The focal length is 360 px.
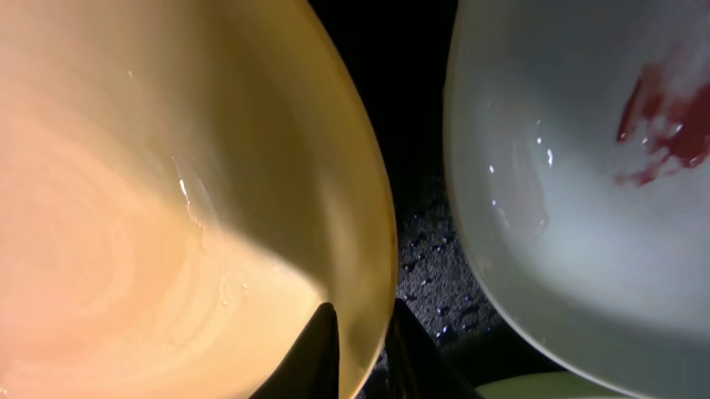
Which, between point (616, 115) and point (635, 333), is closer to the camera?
point (616, 115)

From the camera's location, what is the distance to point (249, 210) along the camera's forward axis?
3.47 inches

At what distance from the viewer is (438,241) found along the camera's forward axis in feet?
0.325

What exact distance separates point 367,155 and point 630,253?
77 millimetres

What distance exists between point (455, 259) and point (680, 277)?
6.3 centimetres

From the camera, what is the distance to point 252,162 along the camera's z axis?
0.275ft

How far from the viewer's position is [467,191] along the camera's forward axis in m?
0.089

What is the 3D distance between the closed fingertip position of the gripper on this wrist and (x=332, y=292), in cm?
1.1

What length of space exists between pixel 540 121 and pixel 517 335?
7.5 cm

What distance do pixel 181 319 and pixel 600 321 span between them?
12.2 centimetres

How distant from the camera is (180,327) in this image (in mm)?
102

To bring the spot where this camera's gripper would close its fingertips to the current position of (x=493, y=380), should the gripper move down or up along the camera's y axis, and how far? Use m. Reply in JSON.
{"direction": "down", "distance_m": 0.031}

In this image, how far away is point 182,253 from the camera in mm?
93

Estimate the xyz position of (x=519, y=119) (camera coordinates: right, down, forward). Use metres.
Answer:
(0.037, -0.018, 0.080)

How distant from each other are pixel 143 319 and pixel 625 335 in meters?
0.141

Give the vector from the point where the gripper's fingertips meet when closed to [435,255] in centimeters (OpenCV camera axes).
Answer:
(2.4, -1.9, 0.7)

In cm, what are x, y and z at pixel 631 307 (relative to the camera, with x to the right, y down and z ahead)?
(8.2, 3.2, 10.4)

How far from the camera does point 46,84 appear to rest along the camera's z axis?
75mm

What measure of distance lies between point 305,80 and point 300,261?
45 mm

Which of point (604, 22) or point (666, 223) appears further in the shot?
point (666, 223)

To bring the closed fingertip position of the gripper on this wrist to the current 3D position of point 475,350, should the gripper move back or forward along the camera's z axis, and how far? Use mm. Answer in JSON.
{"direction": "forward", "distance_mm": 26}

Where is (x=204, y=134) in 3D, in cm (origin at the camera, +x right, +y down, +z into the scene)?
(-3.3, -1.4, 8.1)

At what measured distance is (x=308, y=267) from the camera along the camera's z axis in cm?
9.3

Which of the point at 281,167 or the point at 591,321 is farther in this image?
the point at 591,321

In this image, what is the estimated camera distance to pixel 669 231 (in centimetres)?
9.3
